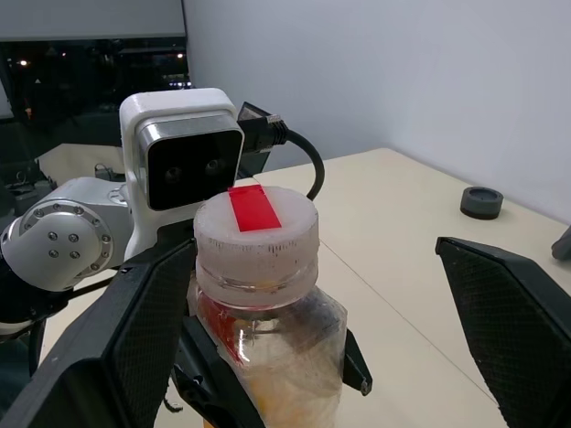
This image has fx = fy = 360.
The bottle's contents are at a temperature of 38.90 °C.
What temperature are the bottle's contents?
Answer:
38.90 °C
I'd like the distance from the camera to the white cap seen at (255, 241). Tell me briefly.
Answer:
Around 9.9 cm.
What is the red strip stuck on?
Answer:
The red strip is on top of the whitish bottle cap.
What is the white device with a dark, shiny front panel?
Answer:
It looks like a camera mounted on a robot arm.
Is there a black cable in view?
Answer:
Yes, a black cable curves out near the camera.
